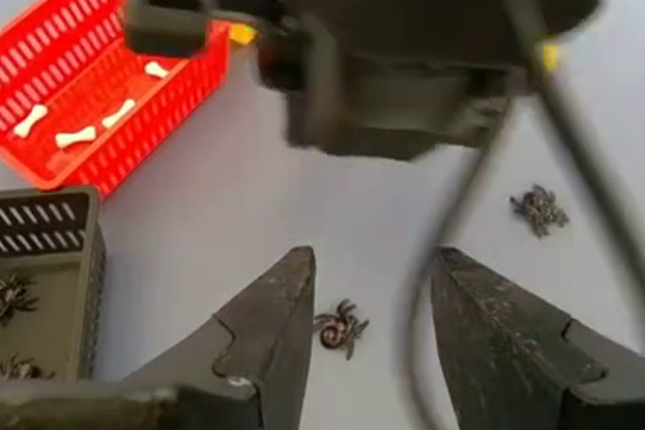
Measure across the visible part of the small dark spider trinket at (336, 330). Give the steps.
Actual span ≈ 2.6 cm
Opposite edges: (328, 347), (350, 303)
Apparent span = √((350 - 328)² + (347 - 303)²) = 49 px
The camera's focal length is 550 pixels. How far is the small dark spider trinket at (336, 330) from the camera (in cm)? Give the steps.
Distance from the camera = focal length · actual span / apparent span = 550 · 2.6 / 49 = 29.2 cm
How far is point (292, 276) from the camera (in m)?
0.09
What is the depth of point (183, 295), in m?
0.30
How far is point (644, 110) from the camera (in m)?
0.35
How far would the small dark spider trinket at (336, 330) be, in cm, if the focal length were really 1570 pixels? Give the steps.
Distance from the camera = focal length · actual span / apparent span = 1570 · 2.6 / 49 = 83.3 cm
